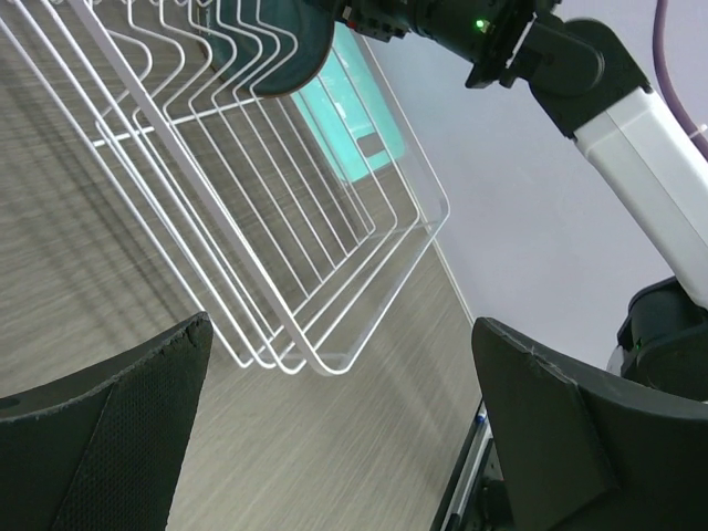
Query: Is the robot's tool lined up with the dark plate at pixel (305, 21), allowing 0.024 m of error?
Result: No
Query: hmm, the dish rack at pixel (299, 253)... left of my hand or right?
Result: left
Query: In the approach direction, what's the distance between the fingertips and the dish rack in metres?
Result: 0.221
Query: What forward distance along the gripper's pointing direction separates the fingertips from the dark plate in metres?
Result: 0.358
